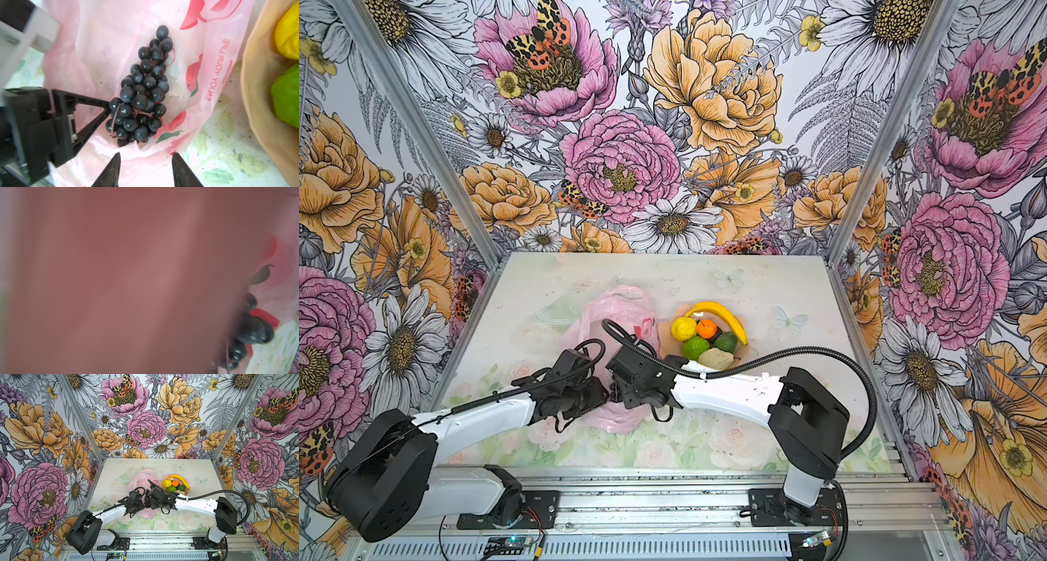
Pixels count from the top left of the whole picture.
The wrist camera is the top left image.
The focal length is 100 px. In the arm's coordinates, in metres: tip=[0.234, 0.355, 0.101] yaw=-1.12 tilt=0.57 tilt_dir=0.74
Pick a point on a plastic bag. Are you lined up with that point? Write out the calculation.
Plastic bag: at (96, 40)
Spot straight below the gripper: (151, 142)
Gap right in the picture ≈ -0.109 m
Gap up in the picture ≈ 0.163 m
Picture right, in the arm's axes = (cos(yaw), sin(yaw)) = (cos(-1.12), sin(-1.12)) = (0.436, -0.900)
Picture up, in the arm's axes = (-sin(yaw), cos(yaw)) = (0.900, 0.436)
Move = gap right * picture right + gap up * picture up = -0.109 * (0.436, -0.900) + 0.163 * (0.900, 0.436) = (0.099, 0.169) m
New position = tip + move = (0.234, 0.355) + (0.099, 0.169) = (0.333, 0.524) m
Distance to move = sqrt(0.099^2 + 0.169^2) = 0.196 m
Lined up (within 0.02 m)? 0.196 >= 0.02, so no
